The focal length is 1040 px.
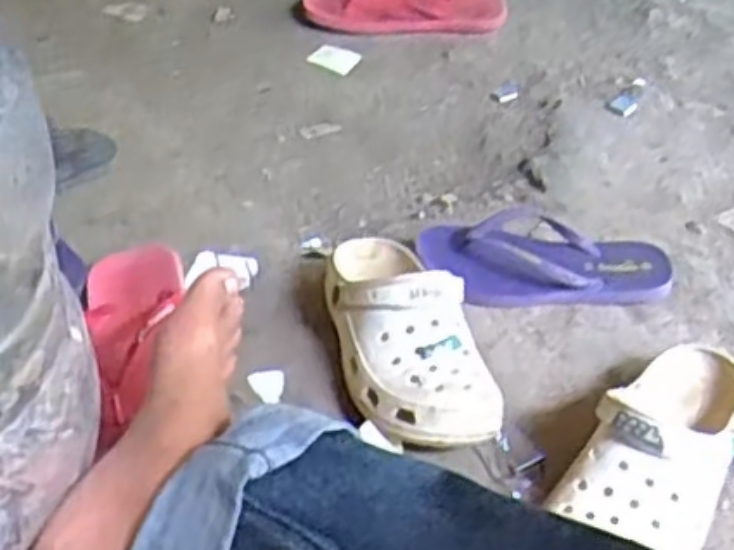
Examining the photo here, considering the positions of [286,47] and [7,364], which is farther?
[286,47]

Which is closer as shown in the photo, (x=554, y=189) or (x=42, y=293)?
(x=42, y=293)

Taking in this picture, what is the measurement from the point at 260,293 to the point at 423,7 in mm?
563

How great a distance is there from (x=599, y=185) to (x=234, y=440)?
0.596 metres

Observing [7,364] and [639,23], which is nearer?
[7,364]

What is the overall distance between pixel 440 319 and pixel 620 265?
22.9 cm

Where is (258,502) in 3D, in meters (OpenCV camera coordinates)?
(-0.057, 0.121, 0.558)

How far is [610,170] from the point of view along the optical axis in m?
1.074

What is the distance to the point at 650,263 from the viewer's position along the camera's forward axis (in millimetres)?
950

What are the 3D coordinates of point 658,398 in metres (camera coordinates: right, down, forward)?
(0.219, 0.093, 0.778)

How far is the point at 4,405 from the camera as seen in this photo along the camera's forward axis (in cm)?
51.9

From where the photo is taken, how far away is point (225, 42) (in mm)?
1366

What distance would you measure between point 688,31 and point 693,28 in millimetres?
14

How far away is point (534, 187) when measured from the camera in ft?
3.559

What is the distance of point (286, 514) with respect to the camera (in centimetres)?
55.2

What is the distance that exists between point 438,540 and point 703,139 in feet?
2.391

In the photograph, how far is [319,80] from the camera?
51.40 inches

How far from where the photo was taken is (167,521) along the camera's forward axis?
0.559 metres

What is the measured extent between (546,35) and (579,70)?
0.370ft

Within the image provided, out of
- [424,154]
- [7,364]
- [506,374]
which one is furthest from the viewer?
[424,154]

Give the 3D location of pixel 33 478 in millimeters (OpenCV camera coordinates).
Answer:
(-174, 106, 552)

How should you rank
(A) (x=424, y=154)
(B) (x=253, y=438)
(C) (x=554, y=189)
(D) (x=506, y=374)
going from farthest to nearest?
(A) (x=424, y=154) → (C) (x=554, y=189) → (D) (x=506, y=374) → (B) (x=253, y=438)

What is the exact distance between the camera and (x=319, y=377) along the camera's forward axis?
2.757ft
